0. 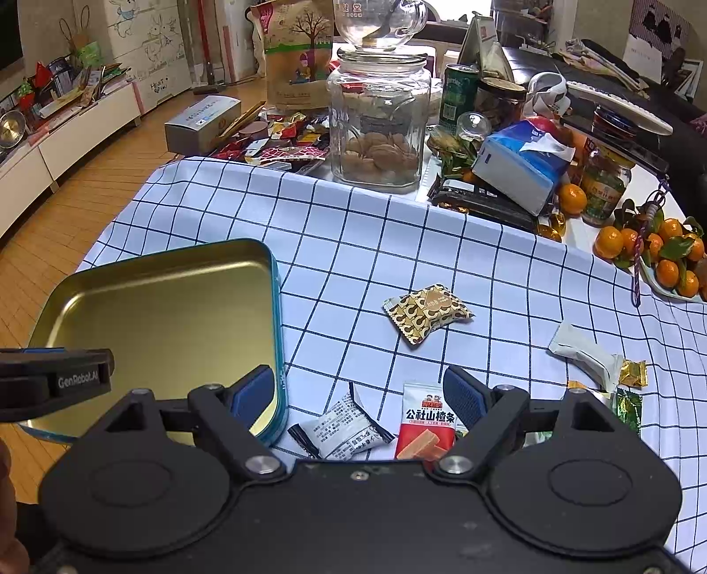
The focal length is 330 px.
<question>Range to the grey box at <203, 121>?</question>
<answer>about 42 cm</answer>
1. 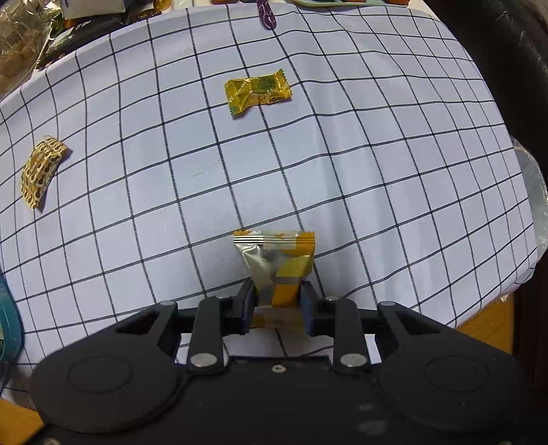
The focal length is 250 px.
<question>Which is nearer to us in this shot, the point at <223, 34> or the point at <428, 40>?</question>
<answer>the point at <223, 34></answer>
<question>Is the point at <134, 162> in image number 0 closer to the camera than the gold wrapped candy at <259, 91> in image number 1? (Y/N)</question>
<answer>N</answer>
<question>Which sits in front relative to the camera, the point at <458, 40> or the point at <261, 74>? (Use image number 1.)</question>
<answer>the point at <261, 74></answer>
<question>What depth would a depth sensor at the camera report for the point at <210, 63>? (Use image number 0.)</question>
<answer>about 172 cm</answer>
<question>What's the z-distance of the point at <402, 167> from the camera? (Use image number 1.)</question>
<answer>about 20 cm</answer>
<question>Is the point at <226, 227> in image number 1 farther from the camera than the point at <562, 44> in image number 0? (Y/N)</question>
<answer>N</answer>
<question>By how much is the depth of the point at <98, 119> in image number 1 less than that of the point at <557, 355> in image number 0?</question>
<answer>9 cm</answer>
